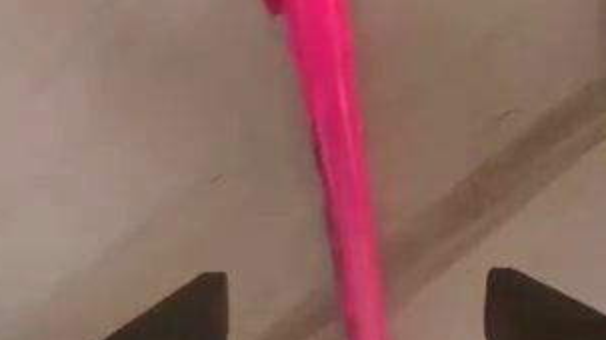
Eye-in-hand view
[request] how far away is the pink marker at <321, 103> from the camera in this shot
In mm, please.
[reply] 122 mm
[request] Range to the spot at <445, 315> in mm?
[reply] 144 mm
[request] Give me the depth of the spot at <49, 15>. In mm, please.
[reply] 123 mm
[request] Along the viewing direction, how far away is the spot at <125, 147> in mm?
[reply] 131 mm
